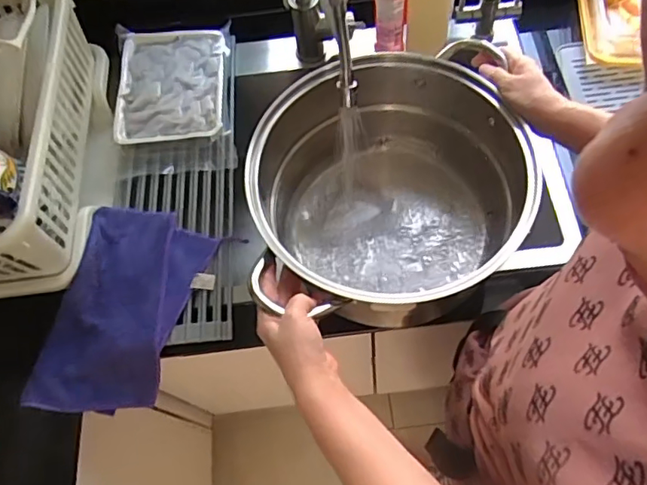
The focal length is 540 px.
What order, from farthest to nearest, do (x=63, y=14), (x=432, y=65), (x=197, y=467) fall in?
(x=197, y=467) > (x=63, y=14) > (x=432, y=65)

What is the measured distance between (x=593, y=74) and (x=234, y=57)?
564 millimetres

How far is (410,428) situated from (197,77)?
91.3cm

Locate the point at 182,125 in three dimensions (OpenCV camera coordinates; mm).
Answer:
(-204, -171, 801)

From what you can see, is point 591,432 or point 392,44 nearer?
point 591,432

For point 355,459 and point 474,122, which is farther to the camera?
point 474,122

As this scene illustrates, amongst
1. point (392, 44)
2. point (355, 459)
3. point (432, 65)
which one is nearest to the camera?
point (355, 459)

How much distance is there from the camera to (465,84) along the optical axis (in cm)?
63.2

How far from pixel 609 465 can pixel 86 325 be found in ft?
1.999

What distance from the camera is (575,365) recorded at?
10.86 inches

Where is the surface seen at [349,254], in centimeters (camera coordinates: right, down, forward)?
(3.4, 1.6, 71.8)

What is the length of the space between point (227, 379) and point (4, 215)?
0.761m

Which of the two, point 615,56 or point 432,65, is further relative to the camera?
point 615,56

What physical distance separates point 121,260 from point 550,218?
22.35 inches

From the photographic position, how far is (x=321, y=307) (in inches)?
21.24

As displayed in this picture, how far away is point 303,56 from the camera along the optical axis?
0.877 meters

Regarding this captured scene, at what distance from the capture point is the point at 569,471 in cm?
23.4

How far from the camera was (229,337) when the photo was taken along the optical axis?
69.5cm

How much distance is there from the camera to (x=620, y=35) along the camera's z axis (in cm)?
80.0

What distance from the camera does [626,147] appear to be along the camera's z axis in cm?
7.9

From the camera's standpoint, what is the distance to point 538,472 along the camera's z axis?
24.9 centimetres

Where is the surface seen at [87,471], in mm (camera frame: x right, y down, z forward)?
(-489, 477, 1158)

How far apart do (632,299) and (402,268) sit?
17.05 inches
